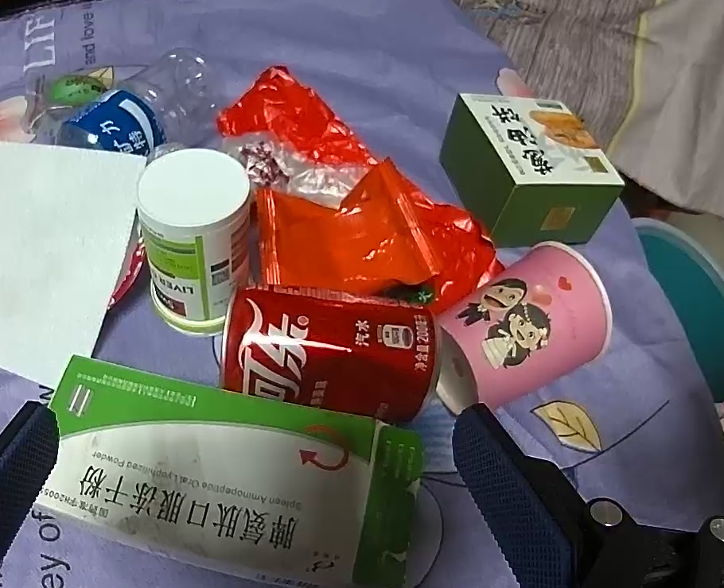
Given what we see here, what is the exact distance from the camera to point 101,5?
39.6 cm

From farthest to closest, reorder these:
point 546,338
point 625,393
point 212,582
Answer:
point 625,393, point 546,338, point 212,582

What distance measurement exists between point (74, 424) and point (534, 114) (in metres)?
0.342

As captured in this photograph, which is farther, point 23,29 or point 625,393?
point 23,29

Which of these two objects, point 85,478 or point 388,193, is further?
point 388,193

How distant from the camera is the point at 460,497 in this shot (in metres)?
0.224

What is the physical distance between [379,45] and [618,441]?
0.406 meters

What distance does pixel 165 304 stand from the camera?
23.1 cm

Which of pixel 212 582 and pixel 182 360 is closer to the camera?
pixel 212 582

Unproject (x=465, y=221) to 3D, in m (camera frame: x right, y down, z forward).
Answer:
(0.061, -0.041, 0.280)

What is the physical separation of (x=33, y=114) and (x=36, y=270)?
14.7 cm

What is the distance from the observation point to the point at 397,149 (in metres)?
0.370

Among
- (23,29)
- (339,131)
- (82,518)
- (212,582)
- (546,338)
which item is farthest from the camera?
(23,29)

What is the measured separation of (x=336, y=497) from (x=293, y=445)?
28 millimetres

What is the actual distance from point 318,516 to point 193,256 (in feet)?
0.391

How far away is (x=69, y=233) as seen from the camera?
237 mm

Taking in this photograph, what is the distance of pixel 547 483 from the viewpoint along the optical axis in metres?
0.085

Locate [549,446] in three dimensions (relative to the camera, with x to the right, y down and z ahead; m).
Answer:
(0.106, 0.082, 0.247)

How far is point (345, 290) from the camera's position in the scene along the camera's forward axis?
0.772 feet

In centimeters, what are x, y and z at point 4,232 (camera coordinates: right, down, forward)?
(-21.2, -3.7, 23.5)

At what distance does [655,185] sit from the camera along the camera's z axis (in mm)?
658

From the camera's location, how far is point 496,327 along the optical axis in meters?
0.220

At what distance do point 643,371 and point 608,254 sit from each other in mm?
97
